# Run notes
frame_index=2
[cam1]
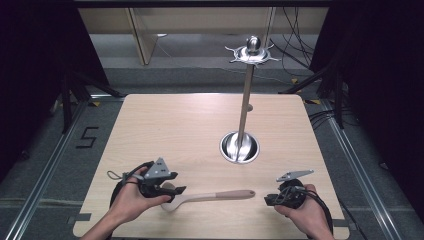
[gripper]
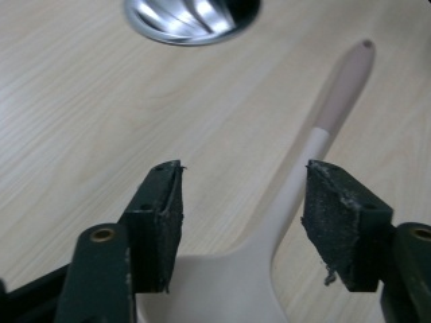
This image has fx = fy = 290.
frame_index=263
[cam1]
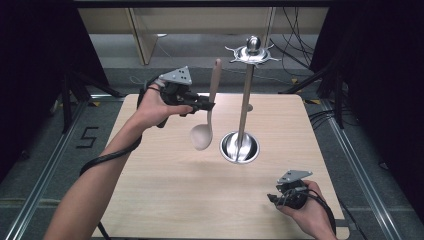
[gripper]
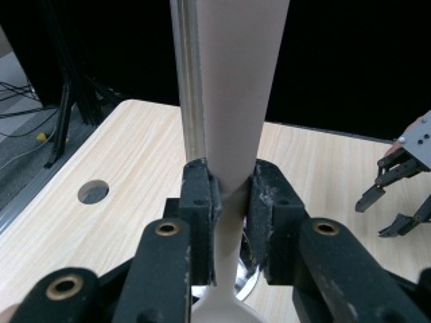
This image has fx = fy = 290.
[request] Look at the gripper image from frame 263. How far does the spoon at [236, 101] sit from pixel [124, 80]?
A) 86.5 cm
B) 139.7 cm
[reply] B)
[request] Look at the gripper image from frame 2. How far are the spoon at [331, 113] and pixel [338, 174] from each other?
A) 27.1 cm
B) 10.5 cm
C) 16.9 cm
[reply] C)
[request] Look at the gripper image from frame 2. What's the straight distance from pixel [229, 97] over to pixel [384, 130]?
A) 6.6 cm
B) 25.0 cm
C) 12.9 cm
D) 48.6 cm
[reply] C)
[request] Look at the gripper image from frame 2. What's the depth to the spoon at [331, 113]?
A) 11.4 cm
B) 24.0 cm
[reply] B)
